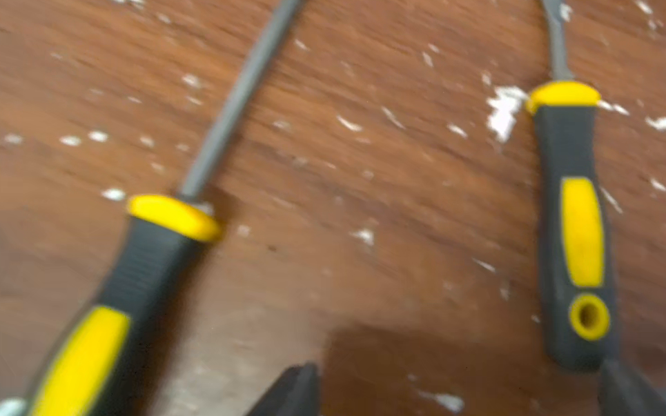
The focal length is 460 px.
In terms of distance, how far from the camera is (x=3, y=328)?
0.421ft

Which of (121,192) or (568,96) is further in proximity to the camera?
(121,192)

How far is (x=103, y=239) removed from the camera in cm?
12.8

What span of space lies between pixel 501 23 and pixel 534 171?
41mm

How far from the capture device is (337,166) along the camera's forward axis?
12.2 cm

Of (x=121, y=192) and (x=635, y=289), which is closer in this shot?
(x=635, y=289)

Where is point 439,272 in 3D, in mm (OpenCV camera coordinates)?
(27, 15, 115)

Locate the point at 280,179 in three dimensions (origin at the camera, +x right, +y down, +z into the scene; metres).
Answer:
(-0.012, -0.007, 0.124)

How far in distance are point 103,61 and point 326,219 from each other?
0.237 ft

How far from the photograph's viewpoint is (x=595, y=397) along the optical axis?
0.352 ft

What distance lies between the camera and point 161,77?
132 mm

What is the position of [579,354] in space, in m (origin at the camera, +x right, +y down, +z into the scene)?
(0.053, 0.030, 0.098)

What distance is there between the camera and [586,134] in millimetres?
102

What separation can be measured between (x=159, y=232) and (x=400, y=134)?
60 mm

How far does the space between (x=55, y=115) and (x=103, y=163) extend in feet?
0.060

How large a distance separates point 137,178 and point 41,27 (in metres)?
0.050

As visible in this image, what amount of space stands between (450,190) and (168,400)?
0.255 ft

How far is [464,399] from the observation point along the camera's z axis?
111 mm

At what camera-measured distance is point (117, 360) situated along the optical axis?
4.39 inches

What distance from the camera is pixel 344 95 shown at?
124 millimetres
